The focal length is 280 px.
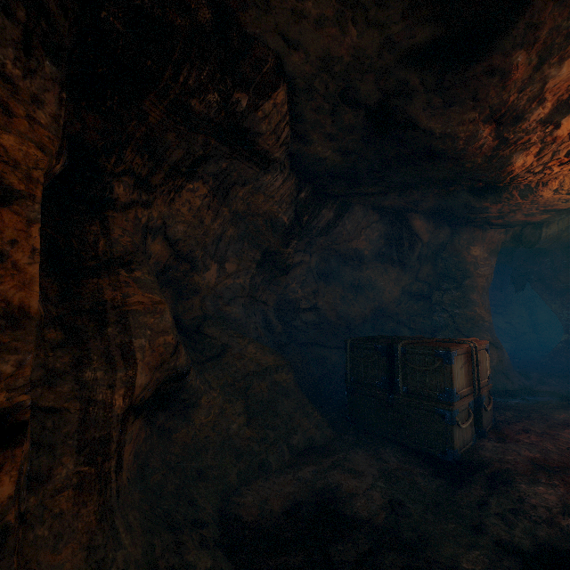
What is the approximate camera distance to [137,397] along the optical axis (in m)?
2.70

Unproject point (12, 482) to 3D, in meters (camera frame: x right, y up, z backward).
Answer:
(-1.34, -0.97, -1.40)

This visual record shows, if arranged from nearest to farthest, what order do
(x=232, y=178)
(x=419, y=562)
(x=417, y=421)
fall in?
(x=419, y=562) < (x=232, y=178) < (x=417, y=421)

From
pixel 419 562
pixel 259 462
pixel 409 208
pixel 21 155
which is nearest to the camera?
pixel 21 155

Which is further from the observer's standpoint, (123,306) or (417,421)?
(417,421)

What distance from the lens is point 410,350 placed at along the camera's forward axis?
16.5 ft

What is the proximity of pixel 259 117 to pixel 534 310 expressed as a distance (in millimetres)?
21764

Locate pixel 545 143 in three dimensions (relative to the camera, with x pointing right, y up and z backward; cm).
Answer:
(361, 196, -395)

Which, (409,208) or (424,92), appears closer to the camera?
(424,92)

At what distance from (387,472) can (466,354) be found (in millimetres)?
2456

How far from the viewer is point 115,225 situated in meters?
3.12

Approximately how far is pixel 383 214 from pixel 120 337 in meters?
7.52

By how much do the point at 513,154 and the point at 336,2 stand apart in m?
3.27

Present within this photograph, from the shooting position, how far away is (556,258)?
11.2 metres

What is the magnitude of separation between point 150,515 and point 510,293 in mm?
21340

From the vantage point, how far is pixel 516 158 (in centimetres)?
421

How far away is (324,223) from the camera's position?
7469 millimetres

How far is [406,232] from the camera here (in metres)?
8.66

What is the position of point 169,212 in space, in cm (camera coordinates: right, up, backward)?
(-160, 101, -396)

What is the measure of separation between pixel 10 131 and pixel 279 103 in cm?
284

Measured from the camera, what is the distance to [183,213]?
416 cm

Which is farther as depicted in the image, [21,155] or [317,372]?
[317,372]

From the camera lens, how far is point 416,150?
175 inches
